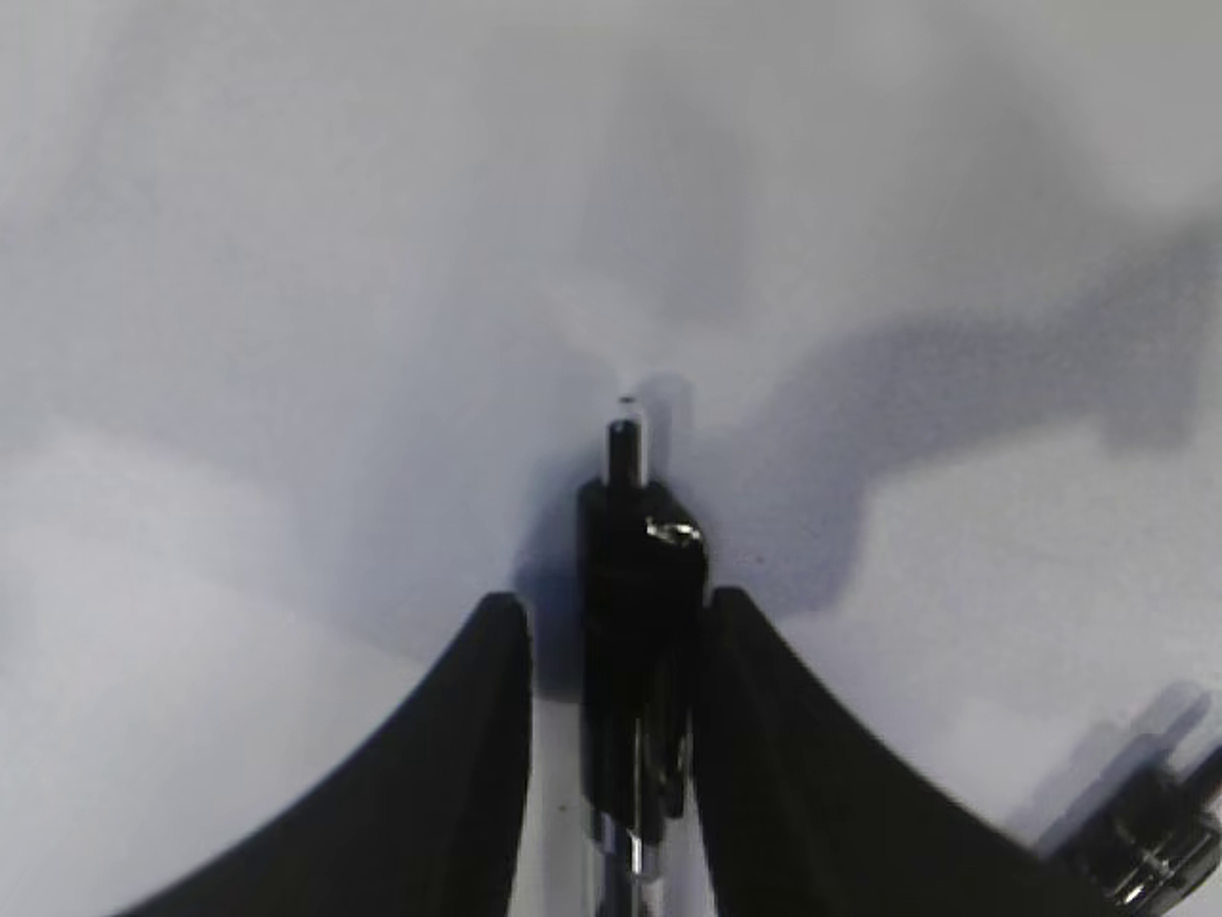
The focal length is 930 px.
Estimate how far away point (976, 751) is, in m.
0.131
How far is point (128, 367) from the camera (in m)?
0.115
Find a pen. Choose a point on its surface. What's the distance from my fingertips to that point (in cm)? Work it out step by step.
Where the fingertips would meet: at (606, 619), depth ≈ 12.1 cm
Pen: at (642, 554), depth ≈ 11.1 cm
Forward = object depth − fingertip depth = 11.1 − 12.1 = -1.0 cm
Right of the fingertips ≈ 0.4 cm
Down from the fingertips ≈ -1.0 cm
Distance = √(forward² + right² + down²) = √((-1.0)² + 0.4² + (-1.0)²) = 1.5 cm
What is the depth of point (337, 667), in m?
0.128
